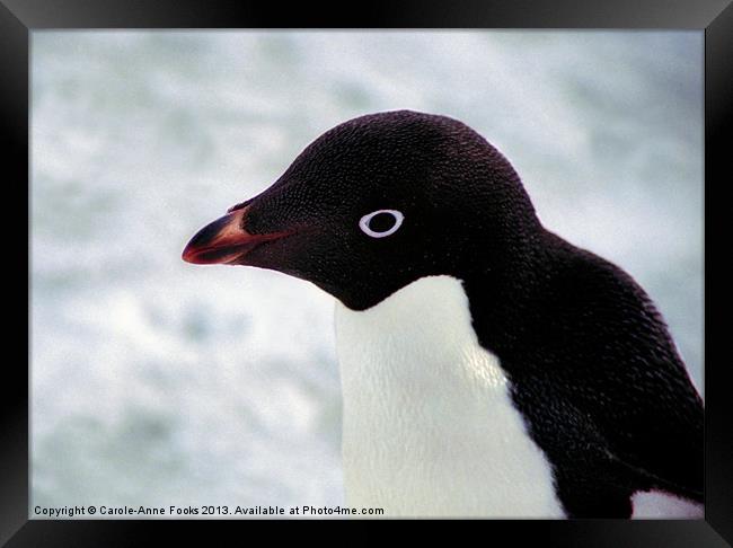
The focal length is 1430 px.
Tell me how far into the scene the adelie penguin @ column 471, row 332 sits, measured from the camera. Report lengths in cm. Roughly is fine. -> Depth: 53 cm.
